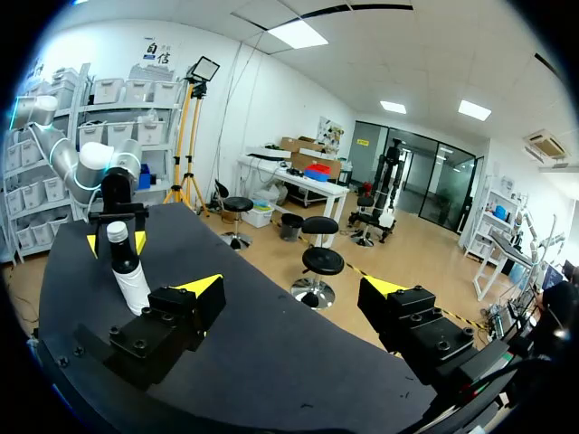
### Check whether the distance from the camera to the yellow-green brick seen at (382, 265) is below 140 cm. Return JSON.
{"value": null}

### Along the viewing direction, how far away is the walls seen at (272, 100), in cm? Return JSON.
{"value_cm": 282}

